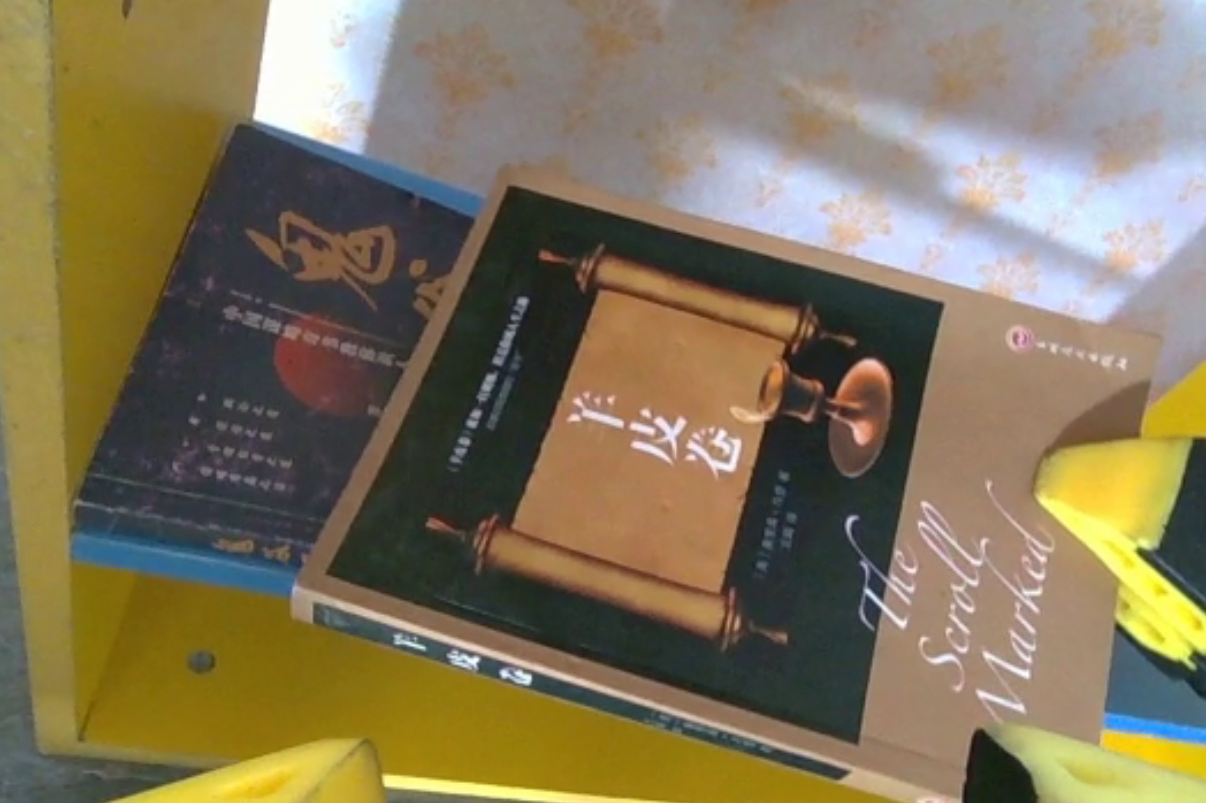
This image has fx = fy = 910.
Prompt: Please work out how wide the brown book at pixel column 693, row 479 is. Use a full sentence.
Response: The estimated width of the brown book at pixel column 693, row 479 is 19.9 cm.

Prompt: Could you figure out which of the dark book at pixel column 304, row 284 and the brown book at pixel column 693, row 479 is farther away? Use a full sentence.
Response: Comparing the dark book at pixel column 304, row 284 with the brown book at pixel column 693, row 479, the object at greater depth is the dark book.

